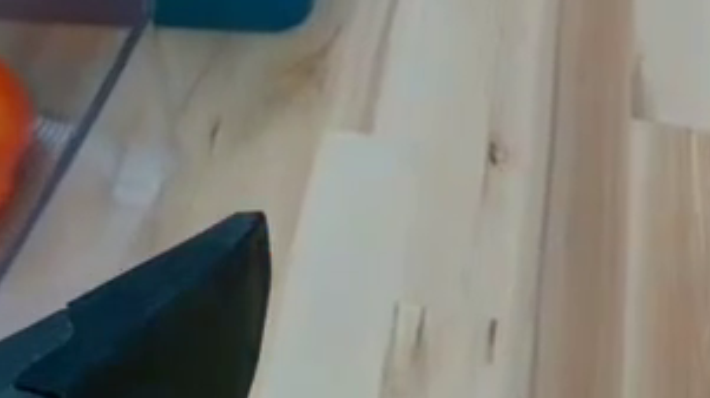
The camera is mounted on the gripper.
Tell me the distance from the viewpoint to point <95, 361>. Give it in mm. Depth: 69 mm.
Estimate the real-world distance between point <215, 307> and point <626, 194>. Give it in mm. It comes to 254 mm.
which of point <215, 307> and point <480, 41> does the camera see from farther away Point <480, 41> is the farther one.
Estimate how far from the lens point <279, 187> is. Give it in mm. Roughly 317 mm from the viewpoint.
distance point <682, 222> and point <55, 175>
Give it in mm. Looks like 255 mm.
